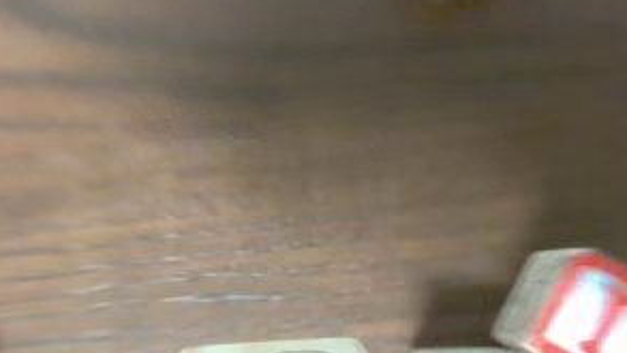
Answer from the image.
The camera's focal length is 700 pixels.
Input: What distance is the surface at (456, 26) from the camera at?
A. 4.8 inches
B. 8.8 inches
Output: B. 8.8 inches
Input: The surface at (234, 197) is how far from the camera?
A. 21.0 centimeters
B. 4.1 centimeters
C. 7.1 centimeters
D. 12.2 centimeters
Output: A. 21.0 centimeters
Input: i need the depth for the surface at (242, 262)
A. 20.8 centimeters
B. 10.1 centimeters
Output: A. 20.8 centimeters
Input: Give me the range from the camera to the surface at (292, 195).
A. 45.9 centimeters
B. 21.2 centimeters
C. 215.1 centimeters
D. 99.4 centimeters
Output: B. 21.2 centimeters
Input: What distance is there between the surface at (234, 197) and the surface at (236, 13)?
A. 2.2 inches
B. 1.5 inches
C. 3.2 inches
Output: A. 2.2 inches
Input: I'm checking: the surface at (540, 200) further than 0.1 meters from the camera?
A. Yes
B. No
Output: A. Yes
